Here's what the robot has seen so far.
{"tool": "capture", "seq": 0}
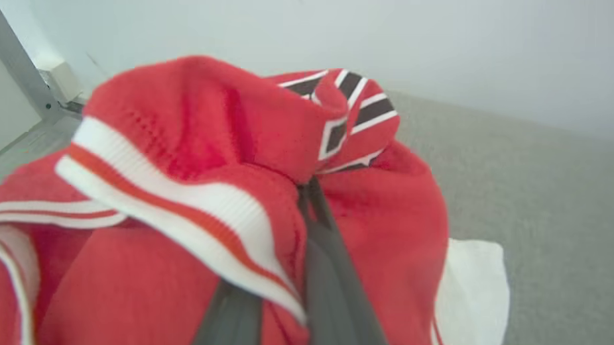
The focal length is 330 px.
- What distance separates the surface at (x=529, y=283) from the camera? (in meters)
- The camera depth at the surface at (x=529, y=283) is 0.161 m.
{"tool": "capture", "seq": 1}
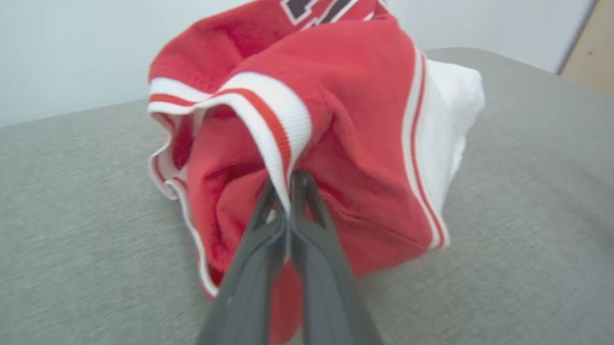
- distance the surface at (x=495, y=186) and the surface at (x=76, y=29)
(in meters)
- The distance from the surface at (x=495, y=186) to the surface at (x=76, y=29) is 0.514 m.
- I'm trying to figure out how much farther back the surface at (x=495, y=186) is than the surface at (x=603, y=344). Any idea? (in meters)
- The distance from the camera to the surface at (x=495, y=186) exceeds that to the surface at (x=603, y=344) by 0.085 m.
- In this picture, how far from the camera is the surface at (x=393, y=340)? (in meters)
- The camera is separated from the surface at (x=393, y=340) by 0.156 m.
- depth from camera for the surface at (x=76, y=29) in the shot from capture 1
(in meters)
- The z-distance from the camera to the surface at (x=76, y=29) in the shot from capture 1 is 0.393 m.
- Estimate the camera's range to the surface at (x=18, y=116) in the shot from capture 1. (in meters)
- The surface at (x=18, y=116) in the shot from capture 1 appears at a camera distance of 0.403 m.
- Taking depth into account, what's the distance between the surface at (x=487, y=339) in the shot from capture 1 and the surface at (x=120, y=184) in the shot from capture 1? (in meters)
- Going straight from the surface at (x=487, y=339) in the shot from capture 1 to the surface at (x=120, y=184) in the shot from capture 1 covers 0.235 m.
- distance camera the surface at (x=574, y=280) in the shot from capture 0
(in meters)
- The distance from the camera to the surface at (x=574, y=280) in the shot from capture 0 is 0.162 m.
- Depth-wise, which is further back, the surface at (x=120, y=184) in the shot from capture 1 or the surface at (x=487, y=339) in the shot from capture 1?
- Out of the surface at (x=120, y=184) in the shot from capture 1 and the surface at (x=487, y=339) in the shot from capture 1, the one further from the camera is the surface at (x=120, y=184) in the shot from capture 1.
